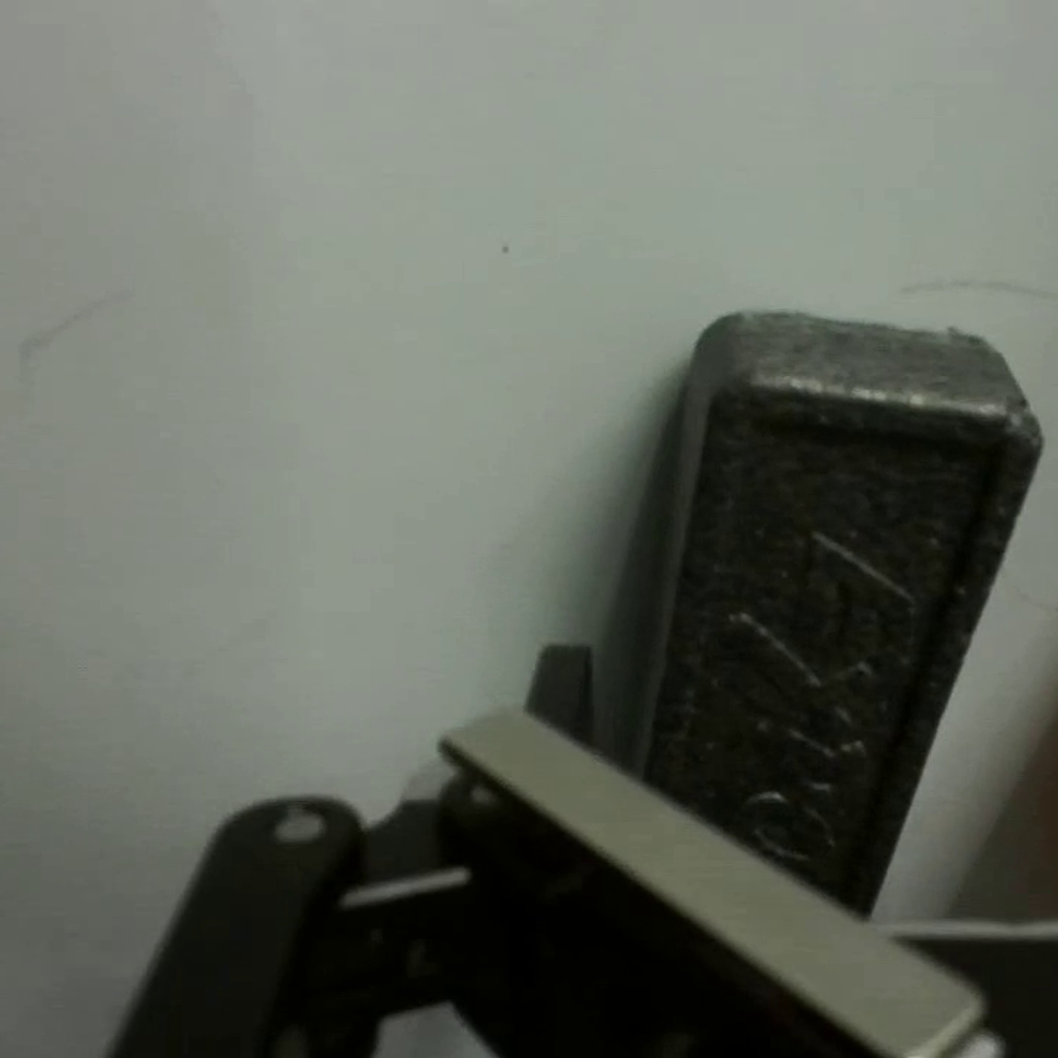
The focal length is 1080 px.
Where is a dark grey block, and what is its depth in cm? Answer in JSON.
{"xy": [861, 438], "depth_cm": 15.8}
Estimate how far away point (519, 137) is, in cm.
16.0
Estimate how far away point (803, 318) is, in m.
0.174
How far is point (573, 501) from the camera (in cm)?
19.4
